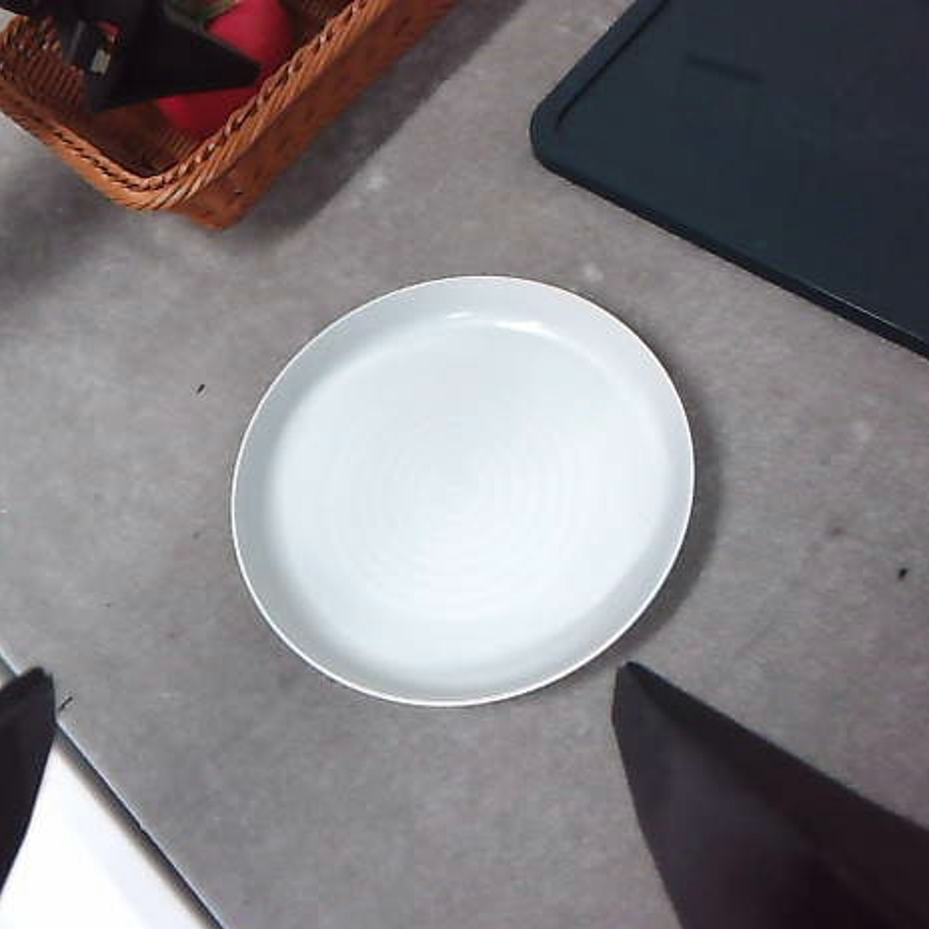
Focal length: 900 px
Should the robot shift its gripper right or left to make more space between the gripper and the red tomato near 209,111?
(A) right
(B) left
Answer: (A) right
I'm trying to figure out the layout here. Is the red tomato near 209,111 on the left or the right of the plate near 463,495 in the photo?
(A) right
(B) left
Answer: (B) left
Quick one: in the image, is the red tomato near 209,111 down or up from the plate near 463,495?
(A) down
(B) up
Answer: (B) up
